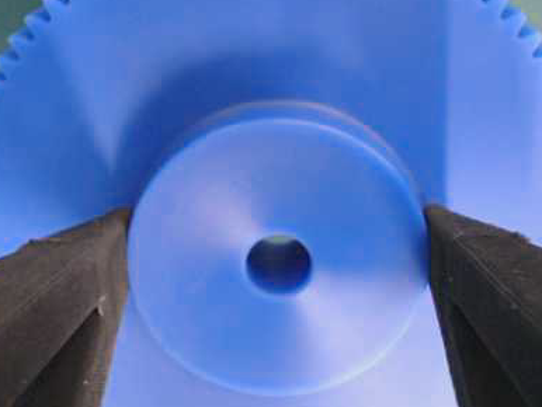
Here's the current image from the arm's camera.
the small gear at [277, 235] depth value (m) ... 0.172
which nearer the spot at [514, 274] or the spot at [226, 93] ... spot at [514, 274]
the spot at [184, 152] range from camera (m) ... 0.152
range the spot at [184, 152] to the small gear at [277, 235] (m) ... 0.030
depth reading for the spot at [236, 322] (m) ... 0.163
